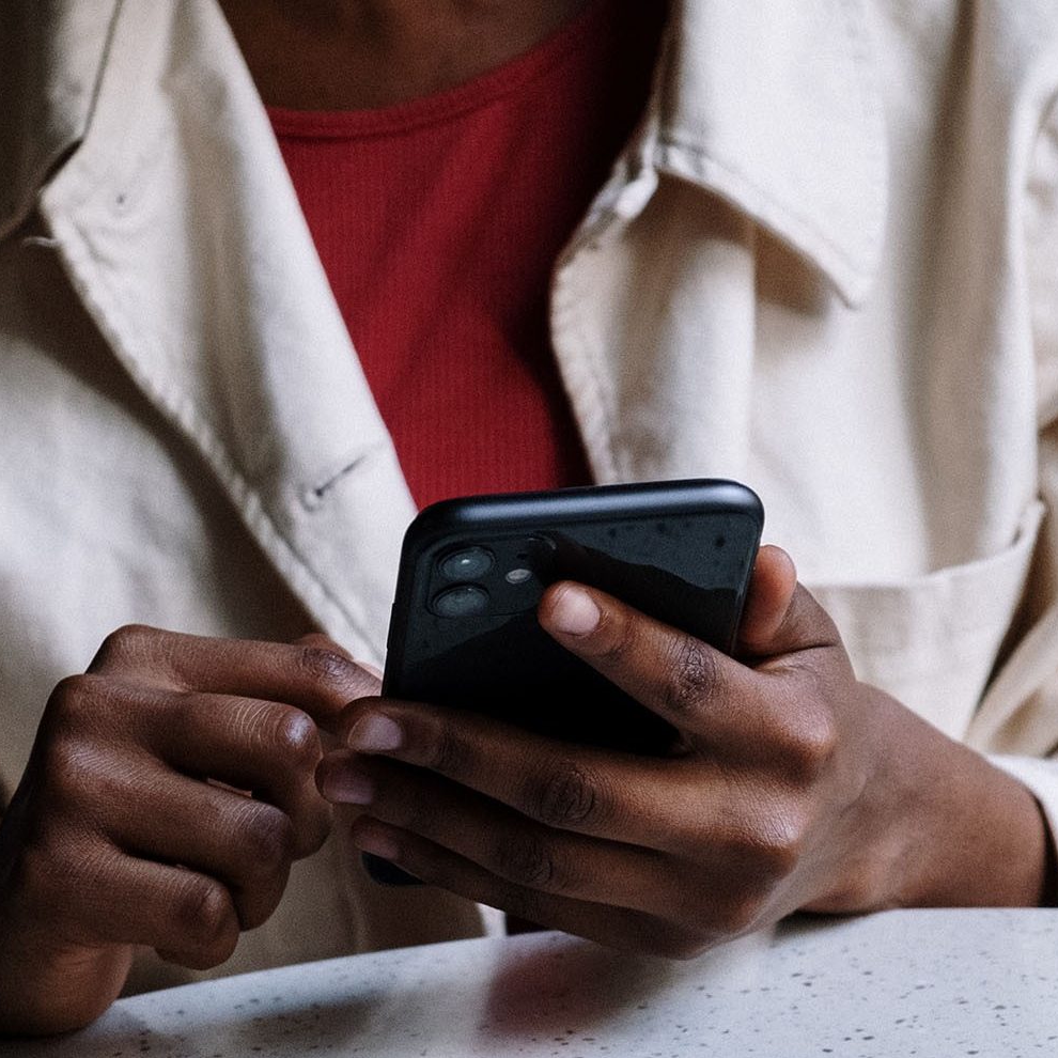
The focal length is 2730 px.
[INFO] depth of the black smartphone near (x=535, y=551): 56.8 cm
